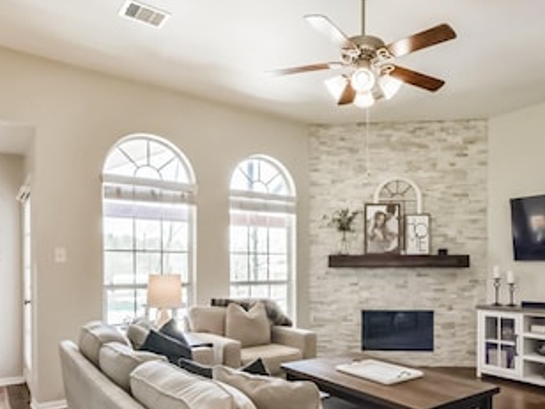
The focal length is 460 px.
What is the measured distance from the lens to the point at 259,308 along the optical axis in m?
4.70

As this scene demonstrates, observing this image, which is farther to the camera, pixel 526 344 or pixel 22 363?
pixel 22 363

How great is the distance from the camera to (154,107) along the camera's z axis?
5.11 meters

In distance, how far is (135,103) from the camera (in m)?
5.01

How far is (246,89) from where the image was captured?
5.07 metres

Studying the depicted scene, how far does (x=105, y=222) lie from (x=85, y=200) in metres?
0.28

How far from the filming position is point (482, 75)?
4397 mm

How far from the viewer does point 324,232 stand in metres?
5.90

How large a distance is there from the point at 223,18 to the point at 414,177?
3.15m

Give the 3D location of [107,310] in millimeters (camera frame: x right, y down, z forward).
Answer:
(-1569, 1066, 4718)

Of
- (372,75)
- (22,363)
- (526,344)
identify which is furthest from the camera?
(22,363)

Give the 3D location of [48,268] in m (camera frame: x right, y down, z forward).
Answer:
(-1.94, 0.60, 4.42)

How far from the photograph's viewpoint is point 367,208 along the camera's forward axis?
5828 millimetres

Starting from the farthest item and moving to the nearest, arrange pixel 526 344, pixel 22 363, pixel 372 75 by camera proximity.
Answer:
pixel 22 363 > pixel 526 344 > pixel 372 75

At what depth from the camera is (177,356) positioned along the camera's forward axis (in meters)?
2.93

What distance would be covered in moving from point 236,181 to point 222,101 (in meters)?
0.88

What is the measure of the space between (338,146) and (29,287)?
3.77 metres

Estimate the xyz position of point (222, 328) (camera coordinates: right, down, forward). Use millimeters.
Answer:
(-469, 1245, 4593)

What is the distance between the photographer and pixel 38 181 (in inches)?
177

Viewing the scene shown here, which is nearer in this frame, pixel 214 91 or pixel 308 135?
pixel 214 91

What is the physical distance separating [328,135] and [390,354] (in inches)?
115

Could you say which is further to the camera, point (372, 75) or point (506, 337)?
point (506, 337)

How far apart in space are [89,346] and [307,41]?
110 inches
